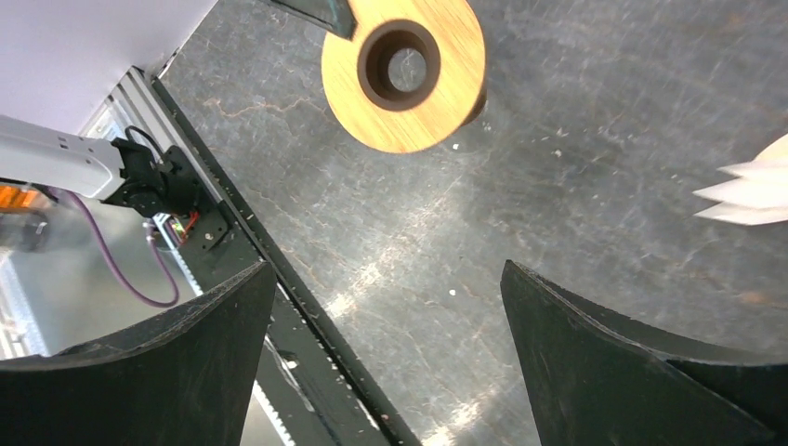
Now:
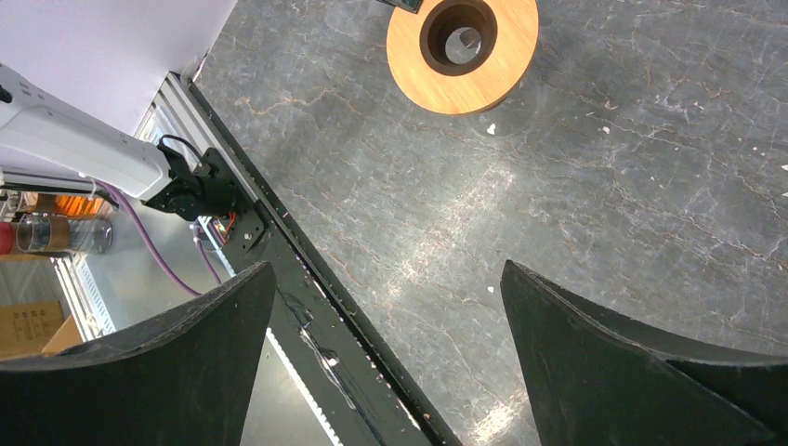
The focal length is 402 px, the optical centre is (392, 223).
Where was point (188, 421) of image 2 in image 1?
on the gripper
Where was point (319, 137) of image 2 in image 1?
[291, 143]
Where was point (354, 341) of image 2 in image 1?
[316, 343]
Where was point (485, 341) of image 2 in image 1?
[445, 341]
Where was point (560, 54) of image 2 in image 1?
[521, 85]
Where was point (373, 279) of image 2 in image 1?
[338, 281]
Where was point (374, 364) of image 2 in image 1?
[335, 366]
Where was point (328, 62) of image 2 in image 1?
[305, 73]
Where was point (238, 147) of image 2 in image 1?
[203, 147]
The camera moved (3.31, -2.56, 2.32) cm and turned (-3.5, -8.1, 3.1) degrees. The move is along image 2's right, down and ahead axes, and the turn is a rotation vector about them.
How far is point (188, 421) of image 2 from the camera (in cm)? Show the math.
Match in image 1: it moves with the camera, so can't triangulate
Depth by eye ≈ 8.7 cm
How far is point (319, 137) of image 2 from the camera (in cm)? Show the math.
Match in image 1: (291, 143)
Lens distortion: small
Corrected for the turn = (291, 143) rotated by (3.5, 8.1, -3.1) degrees = (344, 124)
Parallax in x = 344 - 319 = 25 px
Pixels from centre = 344 - 392 = -48 px
Depth = (focal length * move right - pixels from centre * move ahead) / parallax = (402 * 3.31 - (-48) * 2.32) / 25 = (1330.62 - (-111.36)) / 25 = 1441.98 / 25 = 57.7 cm
